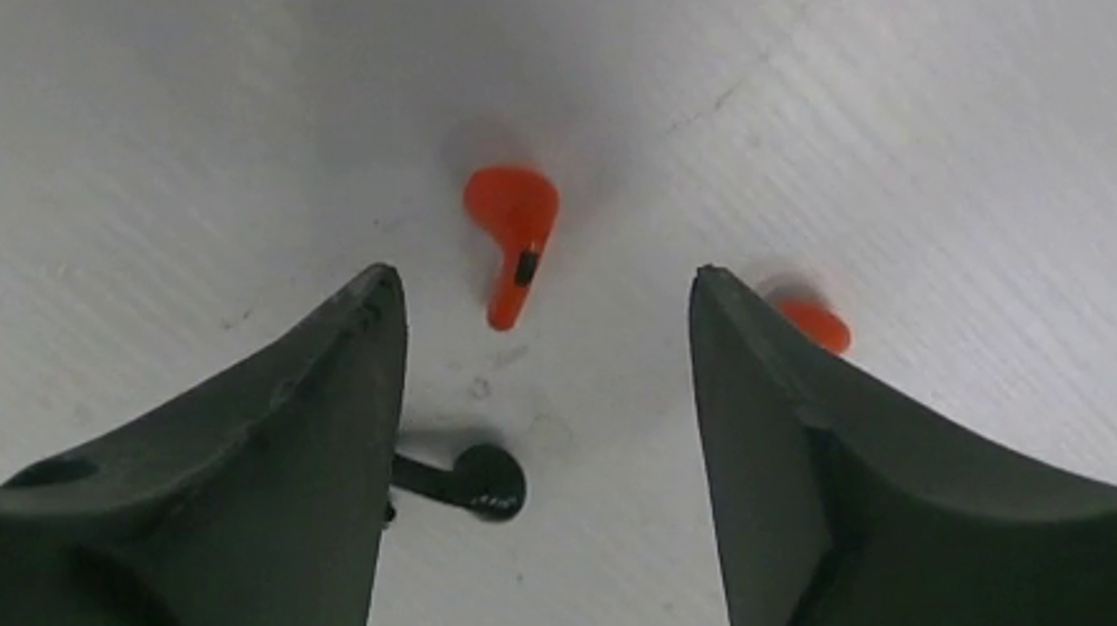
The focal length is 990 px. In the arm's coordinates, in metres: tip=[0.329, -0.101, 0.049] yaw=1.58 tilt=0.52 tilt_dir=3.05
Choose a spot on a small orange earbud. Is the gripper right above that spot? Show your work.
Small orange earbud: pixel (512, 202)
Spot straight below the gripper: (541, 223)
Offset right in the image ≈ -0.005 m
Offset up in the image ≈ 0.003 m
Image right, in the arm's axes = (cos(yaw), sin(yaw)) = (cos(1.58), sin(1.58)) = (-0.009, 1.000)
Image up, in the arm's axes = (-sin(yaw), cos(yaw)) = (-1.000, -0.009)
Move = offset right × image right + offset up × image up = -0.005 × (-0.009, 1.000) + 0.003 × (-1.000, -0.009) = (-0.003, -0.005) m
Target = tip + move = (0.329, -0.101) + (-0.003, -0.005) = (0.326, -0.106) m
Length of the move = √((-0.003)² + (-0.005)²) = 0.006 m
Lined up (within 0.02 m)? 0.006 < 0.02, so yes
